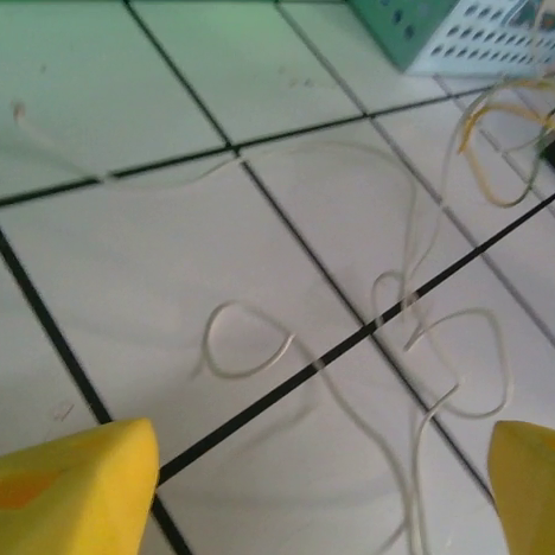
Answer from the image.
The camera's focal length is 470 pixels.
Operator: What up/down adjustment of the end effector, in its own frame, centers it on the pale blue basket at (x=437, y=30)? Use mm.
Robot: 79mm up
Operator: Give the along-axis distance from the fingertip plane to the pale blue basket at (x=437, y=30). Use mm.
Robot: Approx. 256mm
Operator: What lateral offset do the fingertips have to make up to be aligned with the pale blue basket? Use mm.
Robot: 73mm to the right
